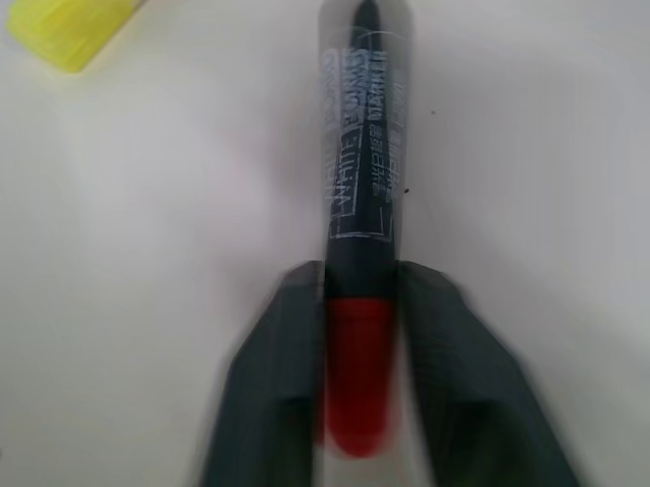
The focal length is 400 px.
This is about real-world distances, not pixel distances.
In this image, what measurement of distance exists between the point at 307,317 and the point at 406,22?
0.311 feet

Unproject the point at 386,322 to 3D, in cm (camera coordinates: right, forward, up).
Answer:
(1.4, 8.8, -1.7)

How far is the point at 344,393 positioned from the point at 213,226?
56 mm

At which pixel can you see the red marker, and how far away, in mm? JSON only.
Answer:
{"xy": [361, 153], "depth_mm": 93}

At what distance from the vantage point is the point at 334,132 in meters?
0.097

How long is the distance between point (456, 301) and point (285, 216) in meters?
0.052

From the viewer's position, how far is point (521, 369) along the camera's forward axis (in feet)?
0.214

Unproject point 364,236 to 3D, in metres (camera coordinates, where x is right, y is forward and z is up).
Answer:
(0.010, 0.090, 0.001)

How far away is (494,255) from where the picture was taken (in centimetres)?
9.8

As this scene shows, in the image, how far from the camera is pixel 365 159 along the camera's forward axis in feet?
0.304

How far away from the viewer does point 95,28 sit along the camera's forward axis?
5.42 inches

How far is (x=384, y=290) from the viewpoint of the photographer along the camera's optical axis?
8.9cm

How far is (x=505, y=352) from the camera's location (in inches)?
2.63

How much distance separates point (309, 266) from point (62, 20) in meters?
0.119

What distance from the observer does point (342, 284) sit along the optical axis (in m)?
0.088
